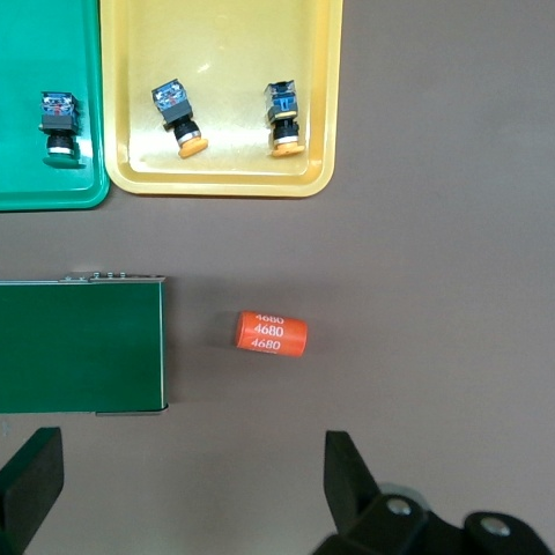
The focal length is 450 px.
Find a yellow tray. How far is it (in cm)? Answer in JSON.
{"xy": [232, 46], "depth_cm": 51.8}
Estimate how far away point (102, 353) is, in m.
0.500
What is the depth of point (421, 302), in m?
0.586
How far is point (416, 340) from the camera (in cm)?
59.5
